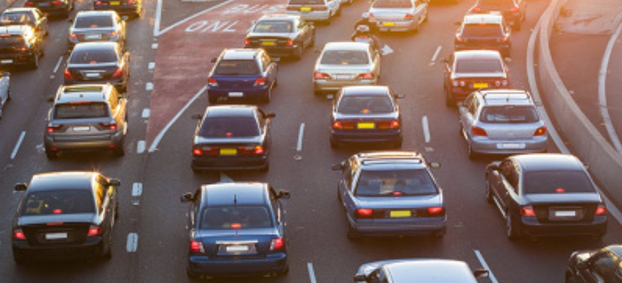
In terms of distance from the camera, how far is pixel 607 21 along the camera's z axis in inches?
1869

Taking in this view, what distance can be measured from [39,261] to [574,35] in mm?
29604

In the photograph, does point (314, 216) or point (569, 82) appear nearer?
point (314, 216)

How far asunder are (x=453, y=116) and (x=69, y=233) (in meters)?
14.0

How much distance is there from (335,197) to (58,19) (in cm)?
2526

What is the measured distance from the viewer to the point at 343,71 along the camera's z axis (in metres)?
31.1

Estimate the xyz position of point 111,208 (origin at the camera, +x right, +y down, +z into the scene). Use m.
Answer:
(-3.84, 1.30, 20.79)

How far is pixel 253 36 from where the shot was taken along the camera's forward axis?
117ft

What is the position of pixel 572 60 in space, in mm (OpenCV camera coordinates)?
(9214, -2858, 38470)

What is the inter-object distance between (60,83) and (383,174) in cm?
1675

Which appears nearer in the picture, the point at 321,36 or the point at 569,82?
the point at 569,82

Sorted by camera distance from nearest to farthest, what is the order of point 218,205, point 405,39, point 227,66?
point 218,205 → point 227,66 → point 405,39

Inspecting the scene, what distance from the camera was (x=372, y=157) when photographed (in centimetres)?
2082

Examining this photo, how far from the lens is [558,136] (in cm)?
2781

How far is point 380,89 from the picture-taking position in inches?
1044

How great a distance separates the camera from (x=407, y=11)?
40975 mm

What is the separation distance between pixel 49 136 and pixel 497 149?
10479 millimetres

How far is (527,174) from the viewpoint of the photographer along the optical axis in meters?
20.3

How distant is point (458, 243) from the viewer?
20598 millimetres

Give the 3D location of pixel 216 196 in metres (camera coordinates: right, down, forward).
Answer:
(-1.64, 0.95, 18.71)

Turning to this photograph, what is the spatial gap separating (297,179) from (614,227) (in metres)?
7.11

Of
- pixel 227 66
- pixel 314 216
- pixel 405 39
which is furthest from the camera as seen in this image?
pixel 405 39
